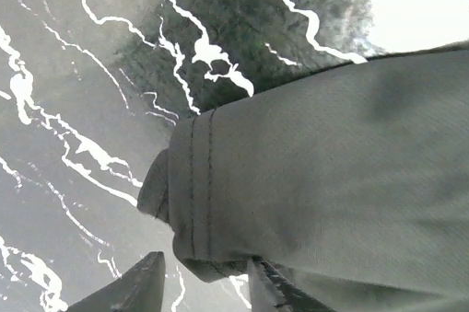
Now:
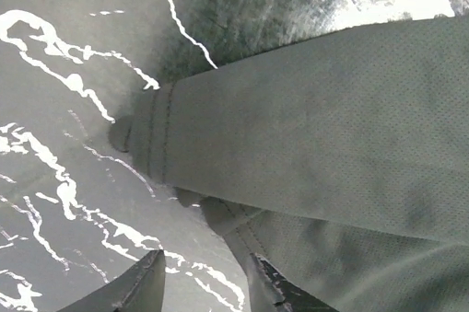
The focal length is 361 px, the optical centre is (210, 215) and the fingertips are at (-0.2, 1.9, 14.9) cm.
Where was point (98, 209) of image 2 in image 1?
[58, 114]
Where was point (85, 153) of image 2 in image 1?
[45, 35]
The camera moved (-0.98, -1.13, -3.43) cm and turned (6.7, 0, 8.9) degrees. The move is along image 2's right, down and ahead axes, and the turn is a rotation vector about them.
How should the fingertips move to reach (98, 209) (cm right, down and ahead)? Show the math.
In image 1: (58, 114)
Lens distortion: small
Without the rotation = (58, 114) rotated by (-6.7, 0, -8.9) degrees = (51, 182)
Parallax in x = 51 - 98 = -47 px
Pixels from centre = 51 - 210 = -159 px
Depth = (focal length * move right - pixels from centre * move ahead) / parallax = (361 * (-0.98) - (-159) * (-3.43)) / (-47) = (-353.78 - 545.37) / (-47) = -899.15 / (-47) = 19.1 cm
Right of the camera = (x - centre x) * depth / focal length = (98 - 210) * 19.1 / 361 = -5.9 cm
Down from the camera = (y - centre y) * depth / focal length = (209 - 215) * 19.1 / 361 = -0.3 cm
Offset = (right, down, depth) - fingertips = (-5.9, -0.3, 19.1) - (-0.2, 1.9, 14.9) = (-5.7, -2.2, 4.2) cm
Between the fingers? no
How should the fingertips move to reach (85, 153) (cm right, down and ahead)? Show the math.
In image 1: (45, 35)
Lens distortion: small
Without the rotation = (45, 35) rotated by (-6.7, 0, -8.9) degrees = (31, 111)
Parallax in x = 31 - 85 = -54 px
Pixels from centre = 31 - 210 = -179 px
Depth = (focal length * move right - pixels from centre * move ahead) / parallax = (361 * (-0.98) - (-179) * (-3.43)) / (-54) = (-353.78 - 613.97) / (-54) = -967.75 / (-54) = 17.9 cm
Right of the camera = (x - centre x) * depth / focal length = (85 - 210) * 17.9 / 361 = -6.2 cm
Down from the camera = (y - centre y) * depth / focal length = (153 - 215) * 17.9 / 361 = -3.1 cm
Offset = (right, down, depth) - fingertips = (-6.2, -3.1, 17.9) - (-0.2, 1.9, 14.9) = (-6.0, -5.0, 3.0) cm
Between the fingers? no
